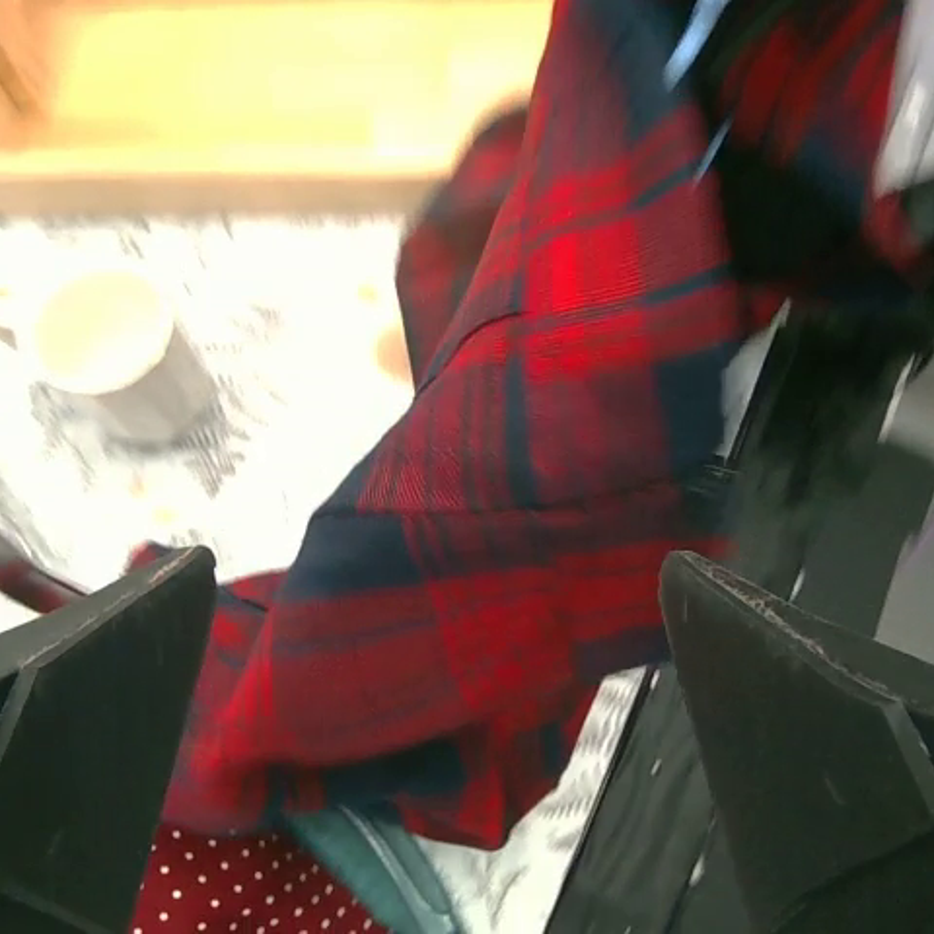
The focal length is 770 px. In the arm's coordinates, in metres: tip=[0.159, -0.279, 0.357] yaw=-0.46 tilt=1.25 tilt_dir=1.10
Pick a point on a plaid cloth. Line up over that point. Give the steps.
Plaid cloth: at (409, 676)
Going straight down, the gripper lands at: (434, 611)
Gap right in the picture ≈ -0.007 m
Gap up in the picture ≈ -0.013 m
Picture right, in the arm's axes = (cos(yaw), sin(yaw)) = (cos(-0.46), sin(-0.46)) = (0.896, -0.444)
Picture up, in the arm's axes = (-sin(yaw), cos(yaw)) = (0.444, 0.896)
Move = gap right * picture right + gap up * picture up = -0.007 * (0.896, -0.444) + (-0.013) * (0.444, 0.896) = (-0.012, -0.009) m
Target = tip + move = (0.159, -0.279) + (-0.012, -0.009) = (0.147, -0.288) m
Distance to move = sqrt((-0.012)^2 + (-0.009)^2) = 0.015 m
Lined up already (within 0.02 m)? 0.015 < 0.02, so yes
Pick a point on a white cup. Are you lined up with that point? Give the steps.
White cup: at (98, 335)
Going straight down, the gripper lands at: (434, 611)
Gap right in the picture ≈ -0.185 m
Gap up in the picture ≈ 0.186 m
Picture right, in the arm's axes = (cos(yaw), sin(yaw)) = (cos(-0.46), sin(-0.46)) = (0.896, -0.444)
Picture up, in the arm's axes = (-sin(yaw), cos(yaw)) = (0.444, 0.896)
Move = gap right * picture right + gap up * picture up = -0.185 * (0.896, -0.444) + 0.186 * (0.444, 0.896) = (-0.083, 0.249) m
Target = tip + move = (0.159, -0.279) + (-0.083, 0.249) = (0.076, -0.030) m
Distance to move = sqrt((-0.083)^2 + 0.249^2) = 0.262 m
Lined up (within 0.02 m)? 0.262 >= 0.02, so no
